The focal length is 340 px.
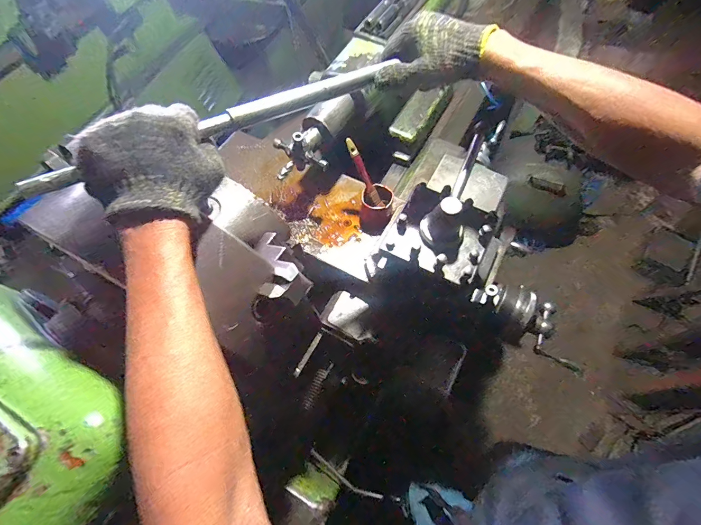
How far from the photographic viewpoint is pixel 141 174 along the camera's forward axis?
28.4 cm

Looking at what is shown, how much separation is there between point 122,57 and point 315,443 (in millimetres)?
1483

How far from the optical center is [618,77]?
0.32 metres

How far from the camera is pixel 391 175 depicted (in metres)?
0.90

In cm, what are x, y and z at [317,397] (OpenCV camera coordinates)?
(-6.9, 28.7, 70.9)

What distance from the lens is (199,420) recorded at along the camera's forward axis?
0.723ft

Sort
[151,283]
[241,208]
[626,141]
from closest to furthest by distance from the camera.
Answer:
[151,283] → [626,141] → [241,208]

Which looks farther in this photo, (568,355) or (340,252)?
(568,355)

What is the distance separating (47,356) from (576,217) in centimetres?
163.5

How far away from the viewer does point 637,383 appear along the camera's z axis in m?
1.27

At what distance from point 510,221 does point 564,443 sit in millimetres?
932

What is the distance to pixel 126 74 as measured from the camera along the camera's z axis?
4.221 feet

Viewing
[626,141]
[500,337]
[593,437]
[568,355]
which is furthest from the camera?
[568,355]

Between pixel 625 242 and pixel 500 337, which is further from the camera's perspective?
pixel 625 242

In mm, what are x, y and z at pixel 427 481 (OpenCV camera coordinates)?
(158, 447, 682)

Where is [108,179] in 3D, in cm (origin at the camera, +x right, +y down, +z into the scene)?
(-20.1, -6.9, 27.8)

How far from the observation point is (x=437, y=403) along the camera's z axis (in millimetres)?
687

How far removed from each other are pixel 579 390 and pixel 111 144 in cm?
164.6

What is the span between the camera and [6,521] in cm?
25.8

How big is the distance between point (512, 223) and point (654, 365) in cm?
76.8

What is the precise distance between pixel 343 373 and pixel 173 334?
0.52 m

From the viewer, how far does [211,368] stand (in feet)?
0.81
